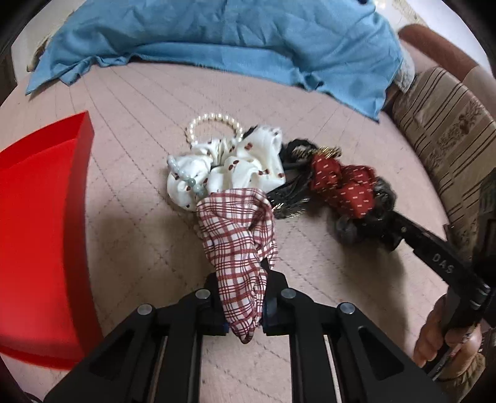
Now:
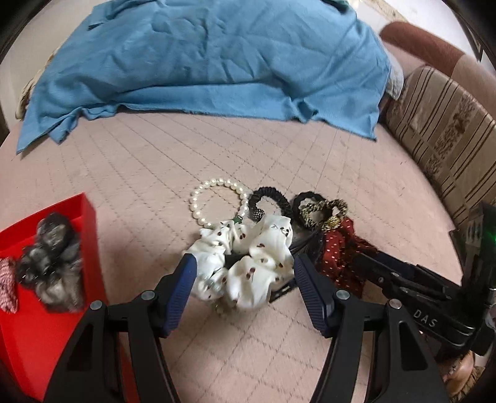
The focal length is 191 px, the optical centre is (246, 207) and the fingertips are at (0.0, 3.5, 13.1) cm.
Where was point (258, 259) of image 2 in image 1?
[246, 160]
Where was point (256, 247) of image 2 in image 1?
[244, 150]
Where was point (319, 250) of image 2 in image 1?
[309, 177]
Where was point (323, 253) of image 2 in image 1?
[313, 179]
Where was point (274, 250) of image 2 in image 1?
[261, 150]
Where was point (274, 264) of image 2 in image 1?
[260, 168]
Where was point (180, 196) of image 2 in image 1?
[178, 124]
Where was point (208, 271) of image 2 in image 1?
[191, 172]
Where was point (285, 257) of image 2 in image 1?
[272, 160]
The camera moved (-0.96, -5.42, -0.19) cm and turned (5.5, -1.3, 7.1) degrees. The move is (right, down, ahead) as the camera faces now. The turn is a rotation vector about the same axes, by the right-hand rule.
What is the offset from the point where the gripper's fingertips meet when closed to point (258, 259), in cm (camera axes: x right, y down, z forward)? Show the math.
Same point in image 1: (246, 160)
Lens distortion: small
Without the rotation = (246, 160) rotated by (-5.5, 1.3, -7.1) degrees = (246, 179)
Disparity in y = 179 - 259 = -80 px
Pixels from centre = 179 - 207 = -28 px
Depth = (focal length * move down - pixels from centre * move ahead) / disparity = (191 * (-5.42) - (-28) * (-0.19)) / (-80) = (-1035.22 - 5.32) / (-80) = -1040.54 / (-80) = 13.0 cm
Right of the camera = (x - centre x) * depth / focal length = (258 - 246) * 13.0 / 191 = 0.8 cm
Down from the camera = (y - centre y) * depth / focal length = (259 - 207) * 13.0 / 191 = 3.5 cm
From the fingertips = (right, down, depth) - fingertips = (0.8, 3.5, 13.0) - (0.0, 3.5, 13.1) = (0.8, 0.0, -0.1) cm
Between the fingers? yes
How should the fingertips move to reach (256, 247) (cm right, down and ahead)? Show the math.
Same point in image 1: (244, 150)
Lens distortion: small
Without the rotation = (244, 150) rotated by (-5.5, 1.3, -7.1) degrees = (243, 170)
Disparity in y = 170 - 247 = -77 px
Pixels from centre = 170 - 207 = -37 px
Depth = (focal length * move down - pixels from centre * move ahead) / disparity = (191 * (-5.42) - (-37) * (-0.19)) / (-77) = (-1035.22 - 7.03) / (-77) = -1042.25 / (-77) = 13.5 cm
Right of the camera = (x - centre x) * depth / focal length = (256 - 246) * 13.5 / 191 = 0.7 cm
Down from the camera = (y - centre y) * depth / focal length = (247 - 207) * 13.5 / 191 = 2.8 cm
From the fingertips = (right, down, depth) - fingertips = (0.7, 2.8, 13.5) - (0.0, 3.5, 13.1) = (0.7, -0.7, 0.4) cm
Between the fingers? maybe
